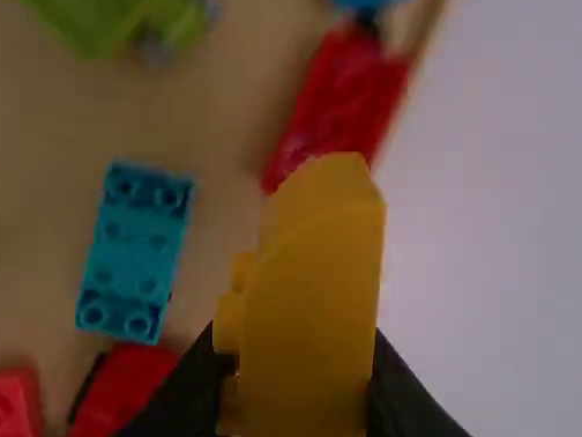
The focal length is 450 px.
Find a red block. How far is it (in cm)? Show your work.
Position in the image: (353, 91)
Endpoints: (297, 102), (382, 141)
Apparent span = √((382 − 297)² + (141 − 102)²) = 94 px
Actual span ≈ 3.7 cm
Distance = focal length × actual span / apparent span = 450 × 3.7 / 94 = 17.7 cm
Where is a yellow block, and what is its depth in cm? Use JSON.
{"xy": [297, 315], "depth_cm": 7.1}
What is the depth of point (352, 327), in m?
0.071
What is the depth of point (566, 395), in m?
0.214
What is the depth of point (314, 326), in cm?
7.1
